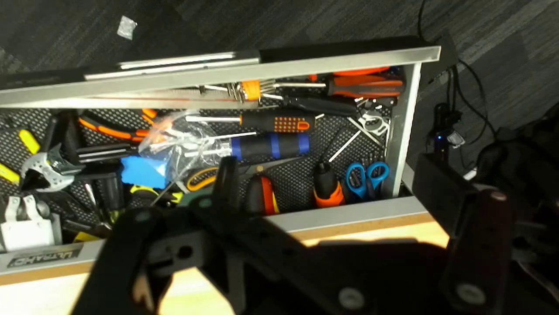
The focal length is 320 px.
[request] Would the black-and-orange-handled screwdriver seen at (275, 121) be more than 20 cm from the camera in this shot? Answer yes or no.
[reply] Yes
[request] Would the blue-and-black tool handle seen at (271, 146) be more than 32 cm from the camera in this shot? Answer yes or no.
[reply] Yes
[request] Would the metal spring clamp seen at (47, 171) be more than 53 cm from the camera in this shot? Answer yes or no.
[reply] No
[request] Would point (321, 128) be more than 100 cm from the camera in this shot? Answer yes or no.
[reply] No
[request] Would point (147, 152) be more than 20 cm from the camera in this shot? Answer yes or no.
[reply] Yes
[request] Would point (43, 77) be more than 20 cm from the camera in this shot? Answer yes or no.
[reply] Yes
